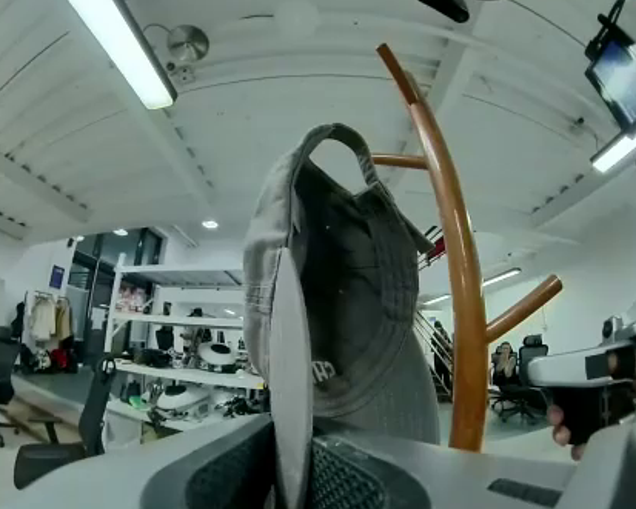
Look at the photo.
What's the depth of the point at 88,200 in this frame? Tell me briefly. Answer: Roughly 2.13 m.
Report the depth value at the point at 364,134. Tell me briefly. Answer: Depth: 1.89 m.
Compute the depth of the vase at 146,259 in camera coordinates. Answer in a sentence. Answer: I don't see the vase anywhere in the frame.
